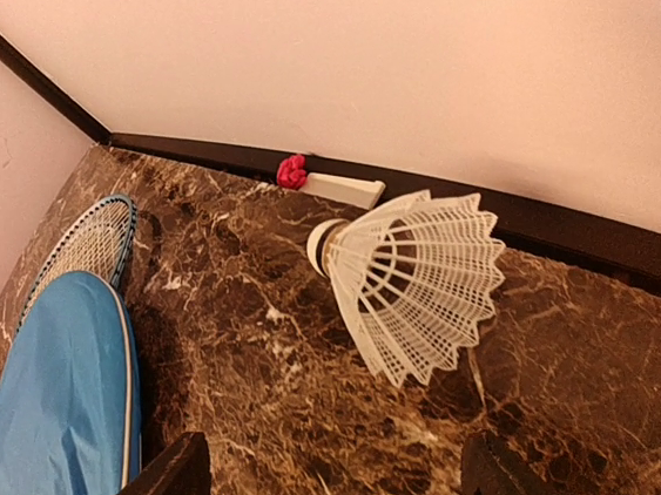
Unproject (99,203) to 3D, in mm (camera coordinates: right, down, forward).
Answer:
(-241, -46, 371)

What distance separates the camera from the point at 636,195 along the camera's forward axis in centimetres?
12.4

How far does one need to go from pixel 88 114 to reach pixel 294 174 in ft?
1.91

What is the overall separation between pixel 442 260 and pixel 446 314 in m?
0.02

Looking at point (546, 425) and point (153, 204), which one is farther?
point (153, 204)

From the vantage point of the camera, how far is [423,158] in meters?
0.20

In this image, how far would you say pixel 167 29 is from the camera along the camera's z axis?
8.55 inches

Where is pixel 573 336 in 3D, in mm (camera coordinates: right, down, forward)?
(83, 30, 118)

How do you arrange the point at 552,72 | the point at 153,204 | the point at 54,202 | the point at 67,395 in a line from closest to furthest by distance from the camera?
the point at 552,72
the point at 67,395
the point at 153,204
the point at 54,202

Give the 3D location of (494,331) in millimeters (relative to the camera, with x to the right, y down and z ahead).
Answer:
(59, 30, 134)

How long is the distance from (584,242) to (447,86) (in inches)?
3.42

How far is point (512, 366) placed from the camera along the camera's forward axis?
125 millimetres

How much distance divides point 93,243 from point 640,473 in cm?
43.5

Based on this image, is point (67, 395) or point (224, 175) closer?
point (67, 395)

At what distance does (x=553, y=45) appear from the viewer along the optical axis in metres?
0.10

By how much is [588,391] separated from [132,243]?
0.31 m

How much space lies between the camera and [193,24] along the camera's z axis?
19.7cm

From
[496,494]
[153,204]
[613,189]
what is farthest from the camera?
[153,204]

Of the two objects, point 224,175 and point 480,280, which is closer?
point 480,280

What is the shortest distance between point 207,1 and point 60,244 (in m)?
0.35

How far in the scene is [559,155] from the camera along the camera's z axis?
0.449 feet

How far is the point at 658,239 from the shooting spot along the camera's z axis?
0.423ft

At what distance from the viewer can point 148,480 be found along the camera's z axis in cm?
6.7
